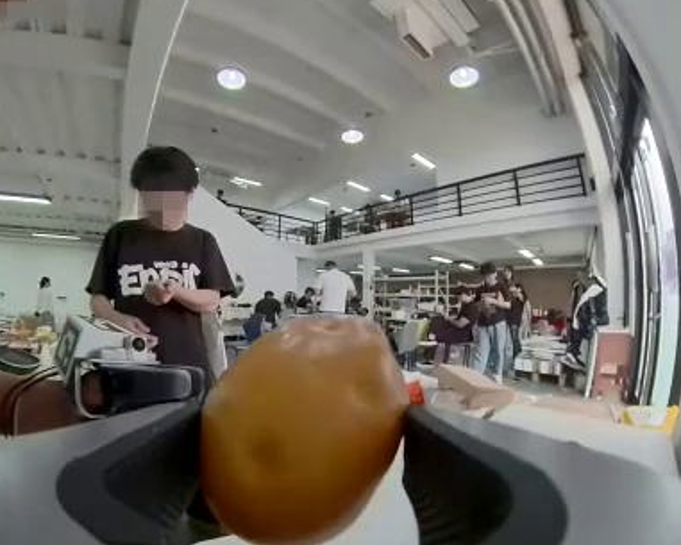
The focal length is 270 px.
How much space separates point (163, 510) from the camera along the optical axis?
1.93 inches

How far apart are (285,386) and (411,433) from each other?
0.043 metres

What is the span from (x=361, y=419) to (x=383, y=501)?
55.4 centimetres

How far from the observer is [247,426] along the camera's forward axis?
6.1 centimetres

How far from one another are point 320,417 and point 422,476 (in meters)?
0.038

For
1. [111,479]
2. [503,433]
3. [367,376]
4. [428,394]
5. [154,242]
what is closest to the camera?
[111,479]

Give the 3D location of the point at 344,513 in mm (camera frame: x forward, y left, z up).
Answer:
(66, -4, -73)

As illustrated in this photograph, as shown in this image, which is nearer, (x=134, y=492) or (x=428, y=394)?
(x=134, y=492)

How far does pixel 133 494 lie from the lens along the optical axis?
39 mm

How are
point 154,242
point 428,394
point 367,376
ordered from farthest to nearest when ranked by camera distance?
point 428,394, point 154,242, point 367,376

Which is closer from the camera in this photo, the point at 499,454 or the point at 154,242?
the point at 499,454

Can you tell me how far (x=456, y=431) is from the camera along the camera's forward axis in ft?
0.199

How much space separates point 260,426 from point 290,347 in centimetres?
2.3

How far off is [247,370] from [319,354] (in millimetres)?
21

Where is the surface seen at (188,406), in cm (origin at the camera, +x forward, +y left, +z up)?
(6.9, 4.6, -4.2)

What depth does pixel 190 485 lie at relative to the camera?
63 mm

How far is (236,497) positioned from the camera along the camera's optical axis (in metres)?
0.059

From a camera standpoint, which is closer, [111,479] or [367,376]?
[111,479]

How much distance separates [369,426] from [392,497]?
0.563 metres

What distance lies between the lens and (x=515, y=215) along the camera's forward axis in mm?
5103

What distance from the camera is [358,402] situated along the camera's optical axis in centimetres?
7.2

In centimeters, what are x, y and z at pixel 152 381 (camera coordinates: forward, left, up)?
(17.6, 14.9, -9.0)

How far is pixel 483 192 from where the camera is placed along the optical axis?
567.7 cm
